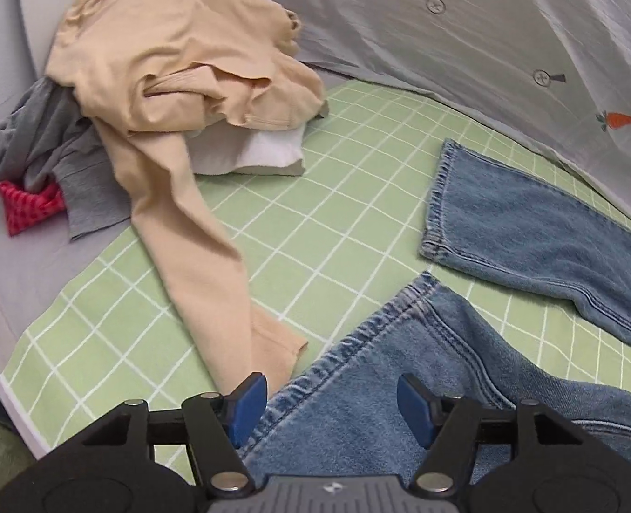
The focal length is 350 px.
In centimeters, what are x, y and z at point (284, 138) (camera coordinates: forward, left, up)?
(34.6, 3.2, 12.3)

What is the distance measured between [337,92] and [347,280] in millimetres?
348

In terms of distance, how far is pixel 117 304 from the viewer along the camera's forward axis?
0.237 m

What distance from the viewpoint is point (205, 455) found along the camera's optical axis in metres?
0.065

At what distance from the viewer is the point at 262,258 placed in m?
0.274

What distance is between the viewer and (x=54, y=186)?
0.923 feet

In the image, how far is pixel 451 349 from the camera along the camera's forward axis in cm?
22.2

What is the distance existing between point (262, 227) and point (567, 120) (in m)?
0.488

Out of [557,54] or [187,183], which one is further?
[557,54]

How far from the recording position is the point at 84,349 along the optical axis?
209 mm

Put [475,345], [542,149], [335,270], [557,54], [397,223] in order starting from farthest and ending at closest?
[542,149] > [557,54] > [397,223] > [335,270] > [475,345]

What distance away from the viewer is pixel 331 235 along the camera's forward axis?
0.295 meters

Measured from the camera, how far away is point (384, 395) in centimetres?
20.4

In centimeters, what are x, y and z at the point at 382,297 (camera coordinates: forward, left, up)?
(25.8, -5.0, -3.0)

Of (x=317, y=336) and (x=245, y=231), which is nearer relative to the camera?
(x=317, y=336)

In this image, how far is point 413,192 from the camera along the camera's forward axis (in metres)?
0.344

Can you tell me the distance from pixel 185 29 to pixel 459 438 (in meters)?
0.395

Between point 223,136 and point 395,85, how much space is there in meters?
0.327

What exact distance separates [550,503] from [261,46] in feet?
1.463

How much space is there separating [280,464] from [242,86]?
1.008 feet

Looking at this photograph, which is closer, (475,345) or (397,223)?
(475,345)

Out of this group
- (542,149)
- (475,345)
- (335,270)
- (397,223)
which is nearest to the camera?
(475,345)

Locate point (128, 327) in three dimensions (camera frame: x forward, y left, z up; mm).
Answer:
(225, 138, -48)
